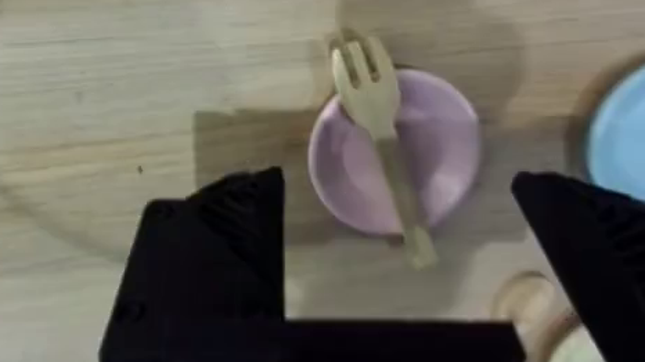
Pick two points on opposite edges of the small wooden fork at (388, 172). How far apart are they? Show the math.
True size ~ 10.9 cm
Opposite edges: (355, 37), (411, 261)
Size in the image = sqrt((411 - 355)**2 + (261 - 37)**2) = 231 px
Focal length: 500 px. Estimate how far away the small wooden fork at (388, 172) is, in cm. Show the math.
Distance = focal length * true size / size in the image = 500 * 10.9 / 231 = 23.6 cm
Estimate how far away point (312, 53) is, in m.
0.225
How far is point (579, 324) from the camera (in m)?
0.270
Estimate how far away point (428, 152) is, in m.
0.235
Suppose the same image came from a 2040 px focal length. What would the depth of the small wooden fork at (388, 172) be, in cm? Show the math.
Distance = focal length * true size / size in the image = 2040 * 10.9 / 231 = 96.3 cm
